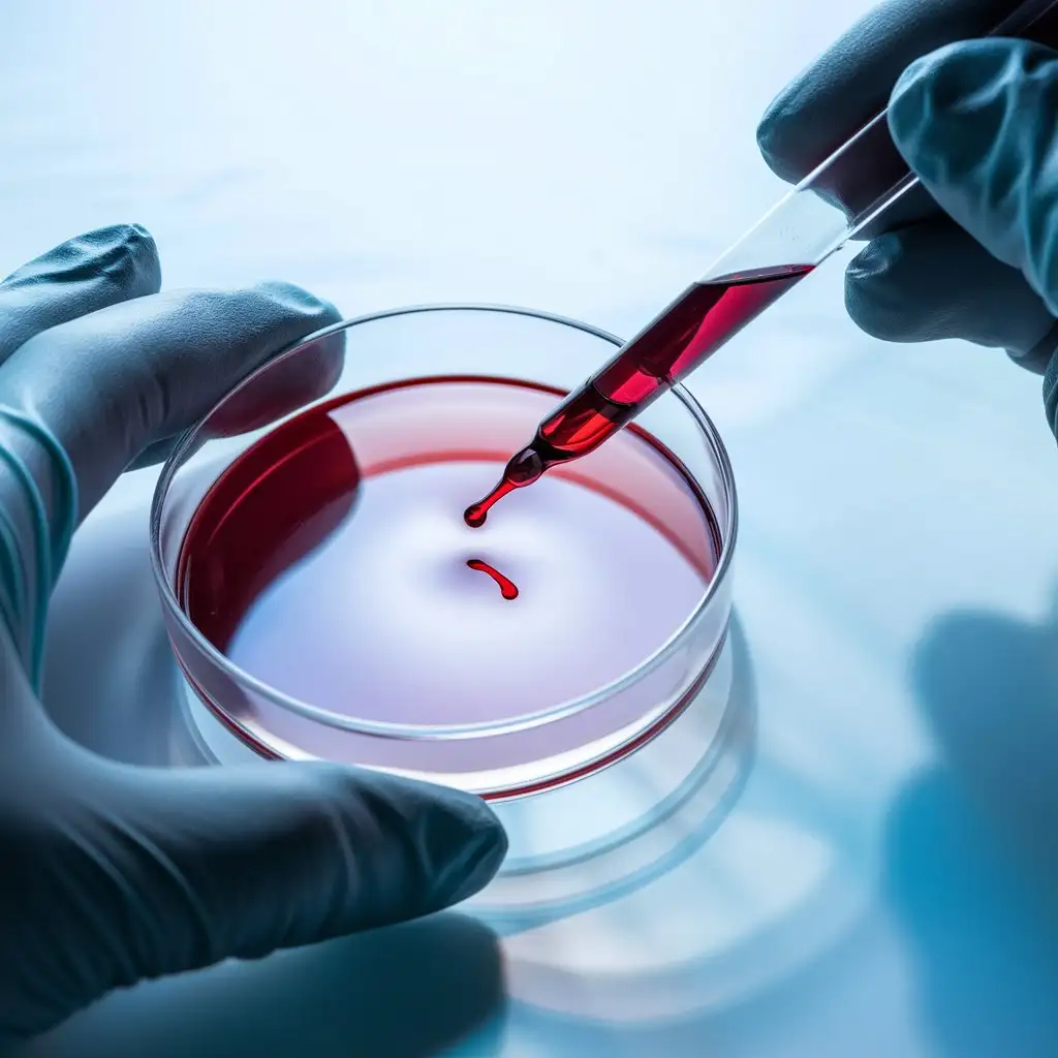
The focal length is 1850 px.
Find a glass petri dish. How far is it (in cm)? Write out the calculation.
Pixel: (401, 576)
Endpoints: (151, 537), (727, 576)
Span in pixels = √((727 − 151)² + (576 − 537)²) = 577 px
Actual span ≈ 9.0 cm
Depth = focal length × actual span / span in pixels = 1850 × 9.0 / 577 = 28.9 cm
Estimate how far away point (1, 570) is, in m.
0.25
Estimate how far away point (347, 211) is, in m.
0.38
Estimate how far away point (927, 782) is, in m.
0.27
